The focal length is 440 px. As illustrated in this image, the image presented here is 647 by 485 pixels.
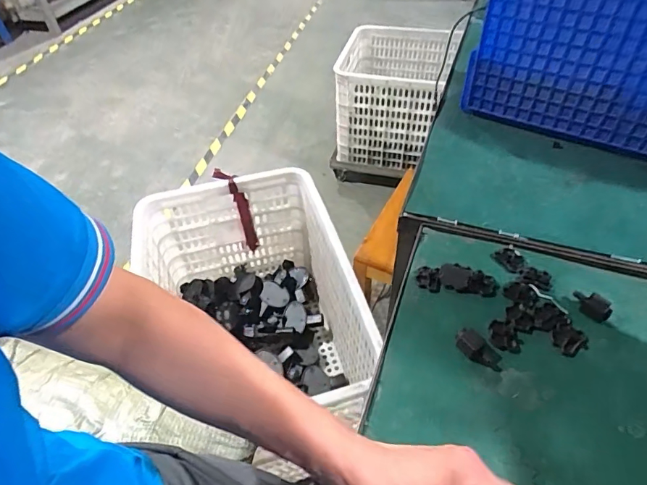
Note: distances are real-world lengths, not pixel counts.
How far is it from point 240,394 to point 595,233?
459mm

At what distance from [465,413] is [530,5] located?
1.659ft

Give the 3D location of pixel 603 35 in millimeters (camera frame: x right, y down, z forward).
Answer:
(345, -257, 550)

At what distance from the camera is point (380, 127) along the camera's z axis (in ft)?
5.120

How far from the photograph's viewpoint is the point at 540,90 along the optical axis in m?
0.638

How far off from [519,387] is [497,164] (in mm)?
348

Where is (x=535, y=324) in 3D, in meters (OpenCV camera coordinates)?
(0.212, 0.082, 0.445)

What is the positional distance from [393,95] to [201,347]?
1304 mm

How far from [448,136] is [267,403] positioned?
1.789ft

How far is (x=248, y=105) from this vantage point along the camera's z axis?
2.228 m

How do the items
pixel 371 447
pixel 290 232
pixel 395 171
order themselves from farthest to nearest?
pixel 395 171 → pixel 290 232 → pixel 371 447

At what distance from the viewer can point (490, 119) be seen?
0.709 metres

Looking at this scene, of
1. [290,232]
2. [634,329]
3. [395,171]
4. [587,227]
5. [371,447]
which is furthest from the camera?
[395,171]

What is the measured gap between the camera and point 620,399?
391 millimetres

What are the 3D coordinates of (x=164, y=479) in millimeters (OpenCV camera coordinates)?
(-156, 233, 426)

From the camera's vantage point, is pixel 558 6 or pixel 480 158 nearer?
pixel 558 6

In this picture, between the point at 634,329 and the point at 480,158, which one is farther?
the point at 480,158

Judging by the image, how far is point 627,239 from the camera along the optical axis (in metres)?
0.519

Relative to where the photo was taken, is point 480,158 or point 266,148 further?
point 266,148

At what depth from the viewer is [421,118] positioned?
1.487 meters

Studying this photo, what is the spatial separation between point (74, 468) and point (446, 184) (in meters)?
0.529

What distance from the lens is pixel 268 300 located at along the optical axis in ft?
3.907

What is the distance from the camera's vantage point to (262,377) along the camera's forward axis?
31.9 cm
